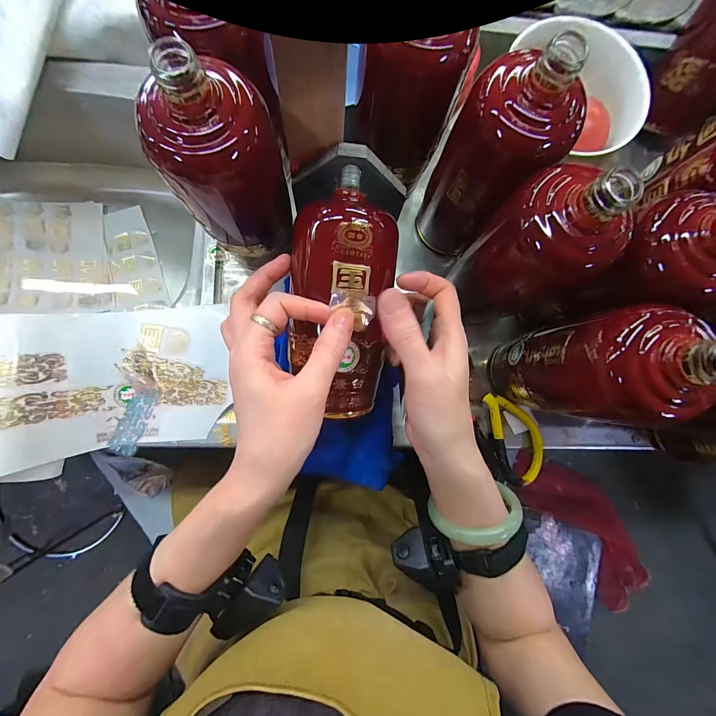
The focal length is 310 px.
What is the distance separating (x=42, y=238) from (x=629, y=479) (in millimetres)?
1682

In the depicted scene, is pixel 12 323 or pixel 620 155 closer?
pixel 12 323

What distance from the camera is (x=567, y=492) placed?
3.578 feet

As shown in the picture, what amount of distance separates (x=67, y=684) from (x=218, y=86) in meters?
0.394

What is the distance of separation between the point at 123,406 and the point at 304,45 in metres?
0.335

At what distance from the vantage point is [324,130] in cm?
22.0

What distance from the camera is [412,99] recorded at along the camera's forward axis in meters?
0.249

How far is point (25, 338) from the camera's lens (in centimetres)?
28.0

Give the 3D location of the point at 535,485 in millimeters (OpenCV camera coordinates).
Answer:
(630, 450, 1108)

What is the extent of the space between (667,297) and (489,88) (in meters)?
0.189

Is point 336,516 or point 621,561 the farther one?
point 621,561

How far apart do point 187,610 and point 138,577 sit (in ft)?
0.134

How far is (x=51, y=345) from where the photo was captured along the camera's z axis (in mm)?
290

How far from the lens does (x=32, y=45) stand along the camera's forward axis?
32.2 cm

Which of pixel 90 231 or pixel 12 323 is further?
pixel 90 231

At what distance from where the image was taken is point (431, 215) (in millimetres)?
331

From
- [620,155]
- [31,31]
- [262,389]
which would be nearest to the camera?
[262,389]

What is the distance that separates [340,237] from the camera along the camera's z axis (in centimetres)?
21.1

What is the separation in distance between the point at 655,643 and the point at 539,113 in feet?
6.588

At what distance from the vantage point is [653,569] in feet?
4.294

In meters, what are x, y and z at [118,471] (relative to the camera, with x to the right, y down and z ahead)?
(-0.385, 0.182, 0.502)

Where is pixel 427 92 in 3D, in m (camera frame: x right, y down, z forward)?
(0.054, -0.208, 0.245)

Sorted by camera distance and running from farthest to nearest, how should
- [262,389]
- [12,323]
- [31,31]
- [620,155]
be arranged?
1. [620,155]
2. [31,31]
3. [12,323]
4. [262,389]
